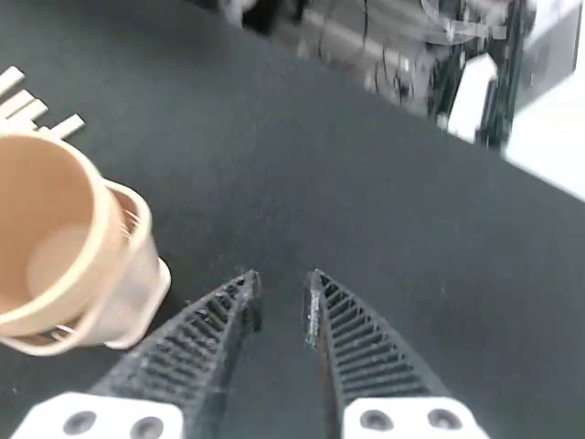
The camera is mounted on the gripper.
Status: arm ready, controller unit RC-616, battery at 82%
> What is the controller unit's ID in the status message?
RC-616
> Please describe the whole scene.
Two dark, ridged gripper fingers with white mounts reach in from the bottom over a dark, mostly empty surface. On the left is a peach-coloured cup-like container in a pale holder, with some pale sticks behind it. Past the edge of the surface, the background is blurry, with cables and bright white areas.
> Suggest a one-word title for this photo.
Gripper
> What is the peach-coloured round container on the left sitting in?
A pale holder with an open frame
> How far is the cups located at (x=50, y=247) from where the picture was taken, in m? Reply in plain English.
The camera sees the cups located at (x=50, y=247) at a depth of 0.209 m.
